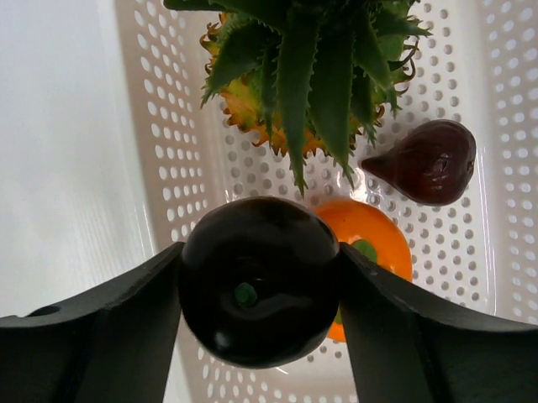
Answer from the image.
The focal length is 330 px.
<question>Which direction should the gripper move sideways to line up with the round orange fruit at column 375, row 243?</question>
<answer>right</answer>
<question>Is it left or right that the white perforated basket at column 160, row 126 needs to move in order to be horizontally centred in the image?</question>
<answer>right</answer>
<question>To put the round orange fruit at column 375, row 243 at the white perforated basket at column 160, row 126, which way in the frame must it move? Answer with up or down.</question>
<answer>up</answer>
